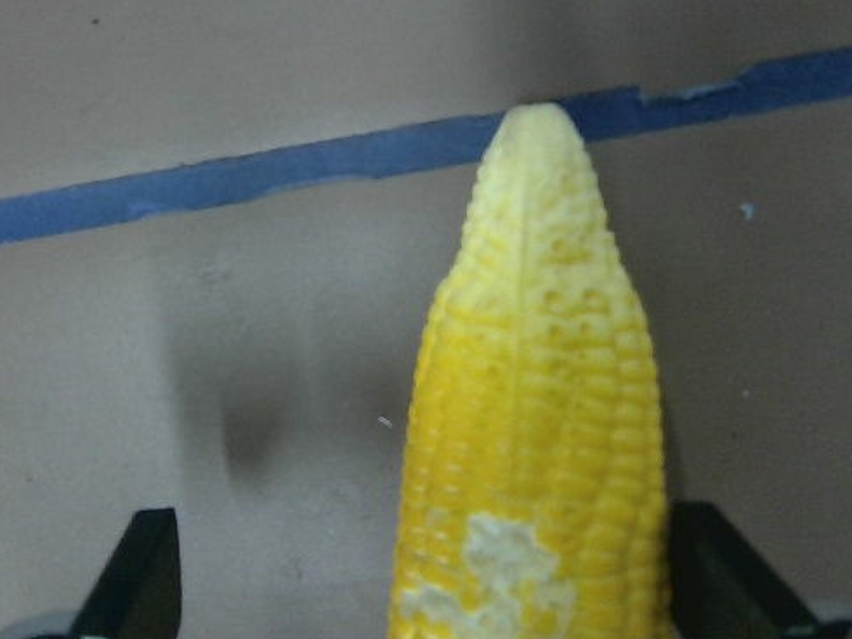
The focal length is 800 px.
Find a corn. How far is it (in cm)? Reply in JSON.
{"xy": [542, 445], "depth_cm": 12.9}
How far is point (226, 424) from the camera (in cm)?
17.6
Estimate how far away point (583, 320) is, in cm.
13.4
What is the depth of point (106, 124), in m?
0.177
